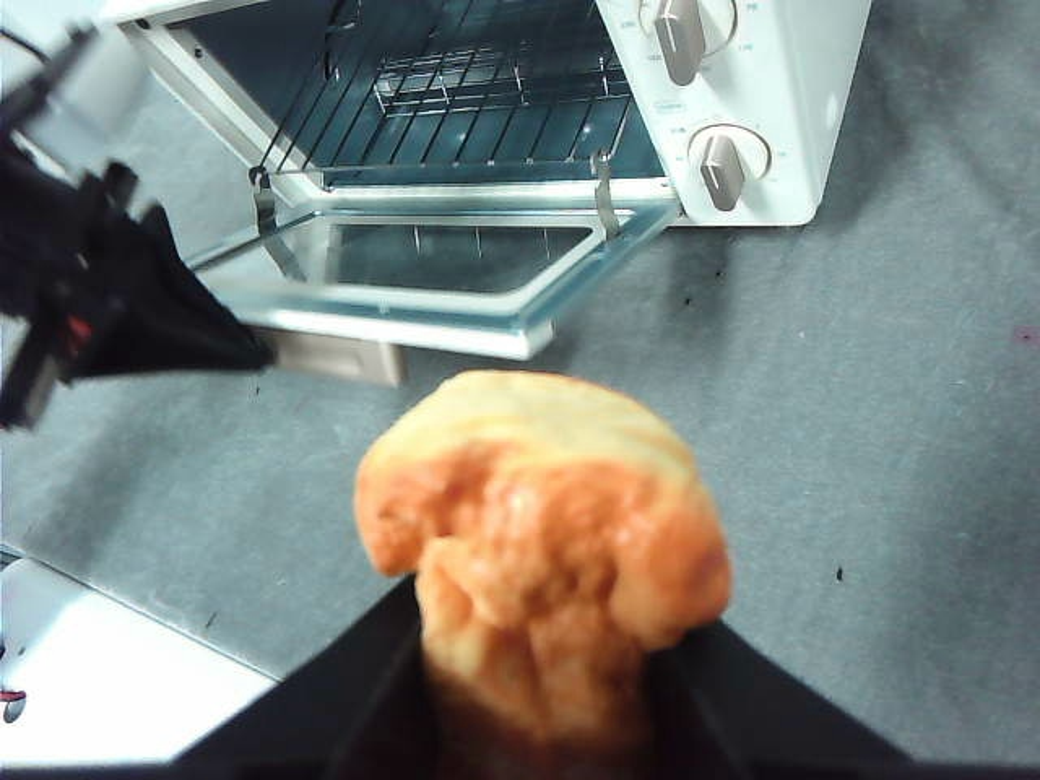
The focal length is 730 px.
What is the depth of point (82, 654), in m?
0.463
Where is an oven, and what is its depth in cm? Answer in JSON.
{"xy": [764, 130], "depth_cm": 31.2}
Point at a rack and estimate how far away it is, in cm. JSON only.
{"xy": [470, 90], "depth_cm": 54.2}
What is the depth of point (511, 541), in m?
0.080
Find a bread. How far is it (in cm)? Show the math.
Location: (545, 519)
Edges: (421, 618), (719, 520)
Span in the image = sqrt((719 - 421)^2 + (618 - 520)^2) = 314 px
Physical span ≈ 3.7 cm
Distance from the camera = focal length * physical span / span in the image = 730 * 3.7 / 314 = 8.6 cm
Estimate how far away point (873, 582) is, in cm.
29.8
